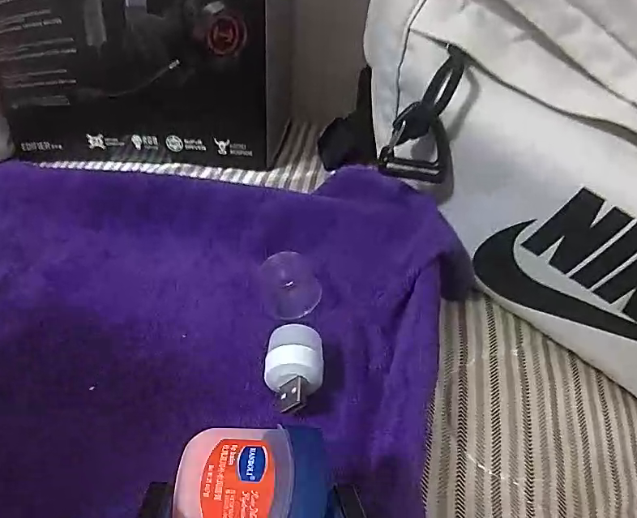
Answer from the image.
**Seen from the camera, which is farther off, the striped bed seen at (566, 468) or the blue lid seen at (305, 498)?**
The more distant is the striped bed.

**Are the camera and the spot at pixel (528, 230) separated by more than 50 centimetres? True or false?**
False.

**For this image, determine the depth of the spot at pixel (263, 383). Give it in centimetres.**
Estimated at 20.3 centimetres.

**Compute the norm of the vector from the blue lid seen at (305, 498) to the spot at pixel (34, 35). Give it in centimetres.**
Around 34.2 centimetres.

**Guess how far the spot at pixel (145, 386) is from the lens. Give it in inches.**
It's roughly 7.8 inches from the lens.

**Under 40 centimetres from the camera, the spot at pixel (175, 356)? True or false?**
True.

